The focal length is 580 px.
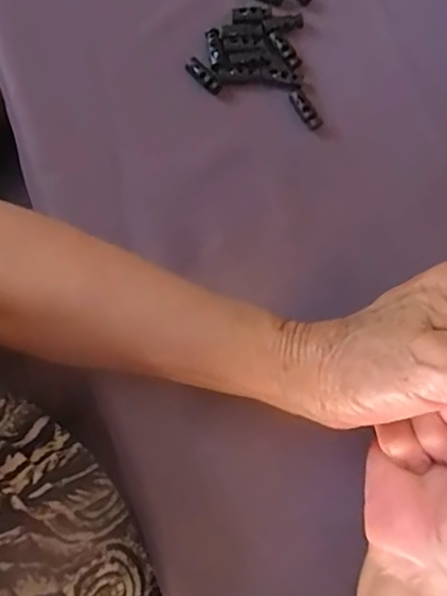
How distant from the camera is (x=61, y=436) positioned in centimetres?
34.5

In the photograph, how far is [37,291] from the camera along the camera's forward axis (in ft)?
0.86

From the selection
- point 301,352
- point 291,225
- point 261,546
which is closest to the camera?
point 301,352

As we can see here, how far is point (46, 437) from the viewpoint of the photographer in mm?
342

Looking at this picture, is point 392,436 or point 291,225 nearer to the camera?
point 392,436

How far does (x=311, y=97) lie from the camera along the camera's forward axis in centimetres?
34.7

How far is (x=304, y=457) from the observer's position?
30.1 cm

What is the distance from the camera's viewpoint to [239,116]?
34.3cm

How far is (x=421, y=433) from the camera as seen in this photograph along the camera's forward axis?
0.25 meters

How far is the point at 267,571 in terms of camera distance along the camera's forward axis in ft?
0.93

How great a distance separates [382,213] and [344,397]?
134mm

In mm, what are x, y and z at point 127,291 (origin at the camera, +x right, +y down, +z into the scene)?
(-44, -3, 269)

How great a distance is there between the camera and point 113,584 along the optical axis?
0.987ft

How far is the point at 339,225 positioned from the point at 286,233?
3.0cm

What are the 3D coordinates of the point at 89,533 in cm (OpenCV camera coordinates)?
(-7.1, 12.4, 30.6)

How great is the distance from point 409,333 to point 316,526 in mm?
118

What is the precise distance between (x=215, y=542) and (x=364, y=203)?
0.657 ft

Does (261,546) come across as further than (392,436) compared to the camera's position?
Yes

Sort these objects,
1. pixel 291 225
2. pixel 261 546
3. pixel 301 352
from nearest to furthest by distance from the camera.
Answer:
pixel 301 352, pixel 261 546, pixel 291 225

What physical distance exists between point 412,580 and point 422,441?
0.06m

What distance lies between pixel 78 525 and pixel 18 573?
0.132ft

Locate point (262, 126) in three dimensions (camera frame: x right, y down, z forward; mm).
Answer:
(23, -100, 340)
